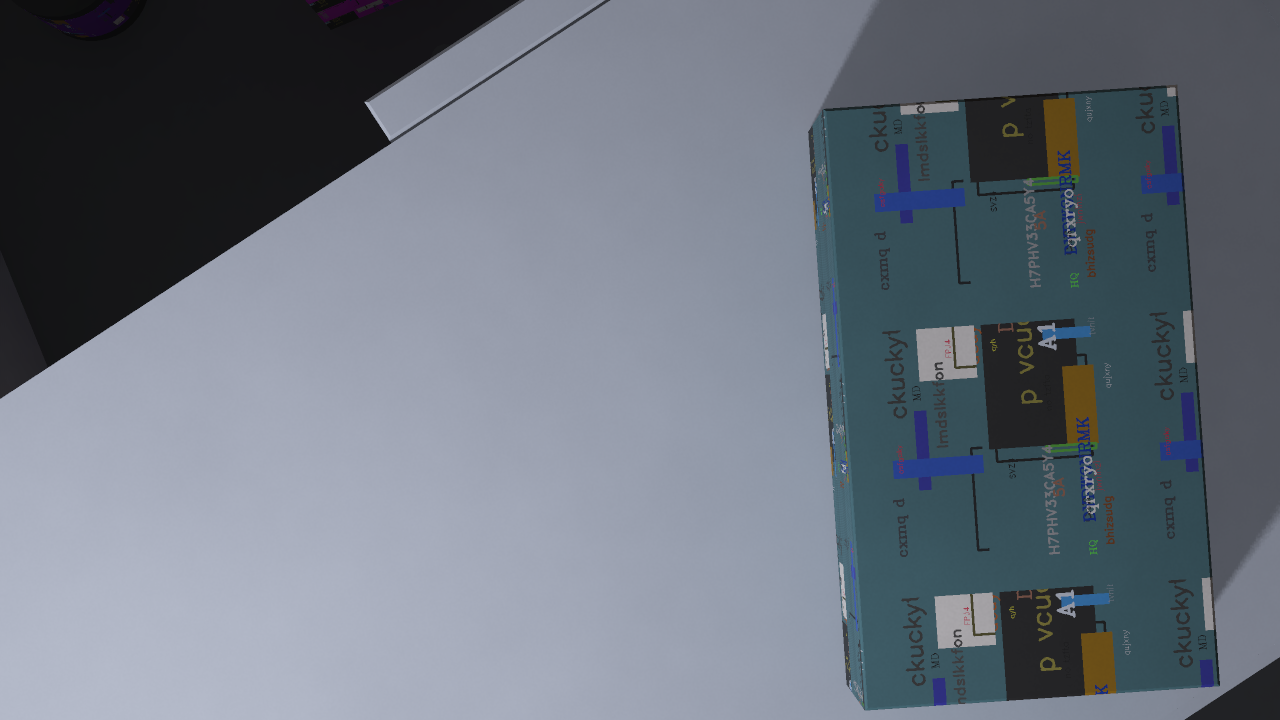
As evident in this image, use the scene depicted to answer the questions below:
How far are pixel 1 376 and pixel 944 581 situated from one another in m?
0.687

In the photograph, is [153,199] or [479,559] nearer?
[479,559]

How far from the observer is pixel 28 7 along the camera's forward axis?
50.73 inches

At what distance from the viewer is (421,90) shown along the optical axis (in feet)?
2.538

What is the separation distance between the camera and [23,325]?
4.458 feet

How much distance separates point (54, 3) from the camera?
1.283 m

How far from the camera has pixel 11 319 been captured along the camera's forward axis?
1.337 m

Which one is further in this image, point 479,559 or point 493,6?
point 493,6

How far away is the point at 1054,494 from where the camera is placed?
27.87 inches

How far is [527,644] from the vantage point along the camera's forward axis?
30.38 inches

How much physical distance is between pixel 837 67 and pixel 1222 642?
8.11 inches

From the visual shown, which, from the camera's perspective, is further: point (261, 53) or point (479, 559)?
point (261, 53)

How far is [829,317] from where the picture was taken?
2.423 feet

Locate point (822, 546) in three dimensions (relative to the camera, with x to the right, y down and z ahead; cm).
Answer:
(5.4, 5.5, 77.2)

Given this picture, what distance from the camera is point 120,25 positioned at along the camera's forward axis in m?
1.365

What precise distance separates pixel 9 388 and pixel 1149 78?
68.7cm

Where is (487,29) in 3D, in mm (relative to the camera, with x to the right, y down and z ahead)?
(-45, -99, 774)

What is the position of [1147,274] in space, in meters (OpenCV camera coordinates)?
(0.139, -0.023, 0.709)

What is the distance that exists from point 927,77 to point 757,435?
118 millimetres

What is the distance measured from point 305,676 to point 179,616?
0.136 feet

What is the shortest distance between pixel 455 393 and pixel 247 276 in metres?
0.071
